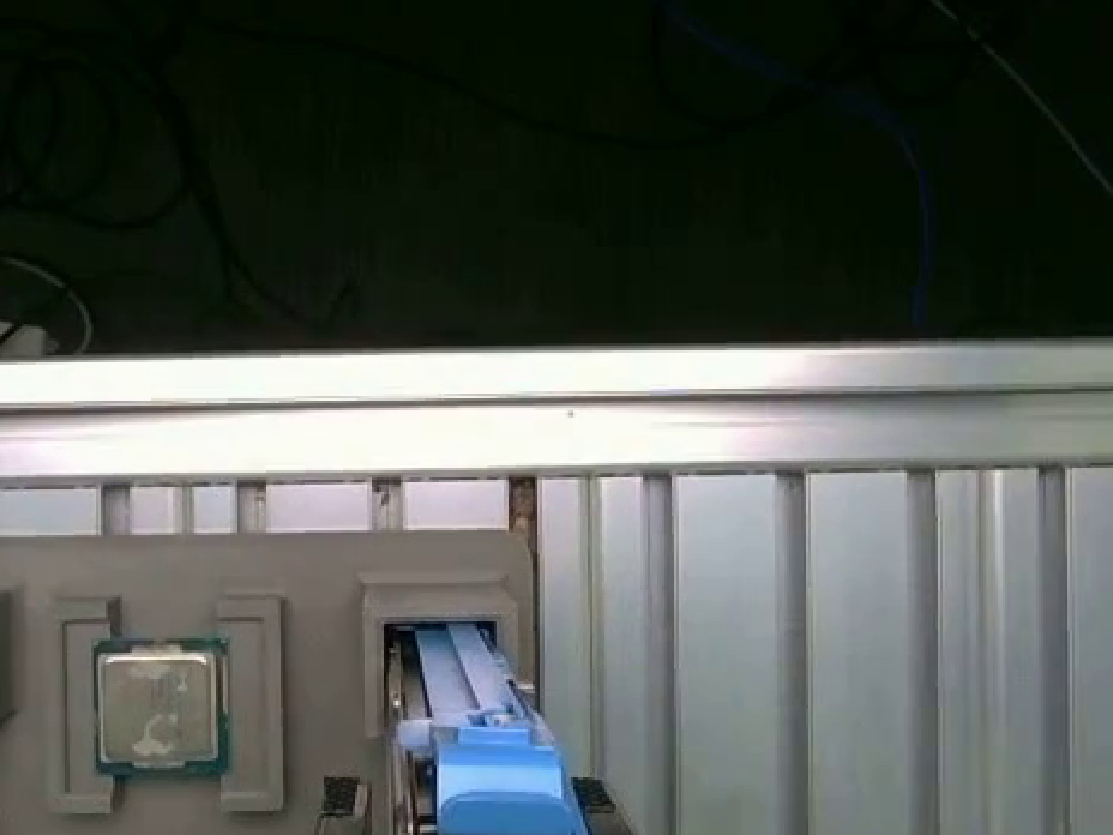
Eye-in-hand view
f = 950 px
The processor chip measures 35 mm across.
The processor chip appears at a camera distance of 258 mm.
